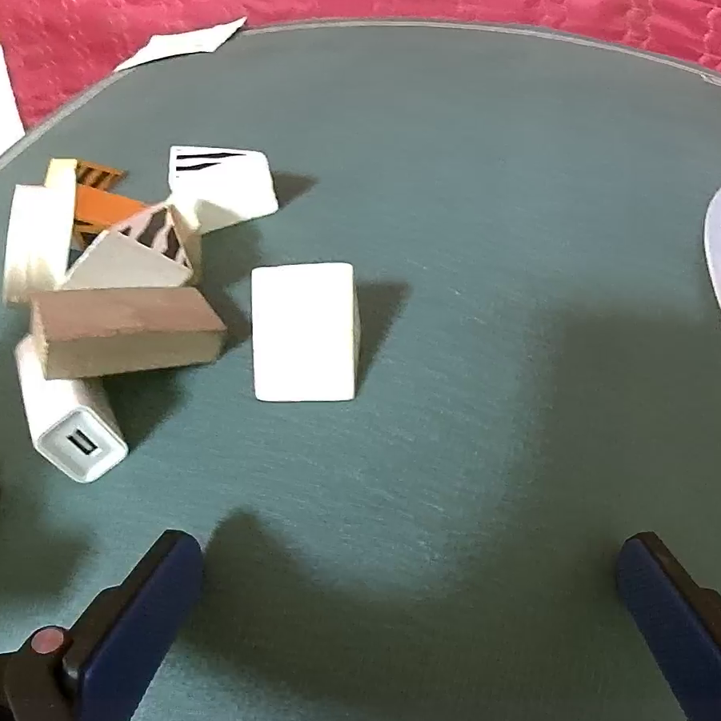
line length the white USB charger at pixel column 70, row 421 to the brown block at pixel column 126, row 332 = 1.2 inches
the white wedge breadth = 1.3 inches
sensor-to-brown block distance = 4.8 inches
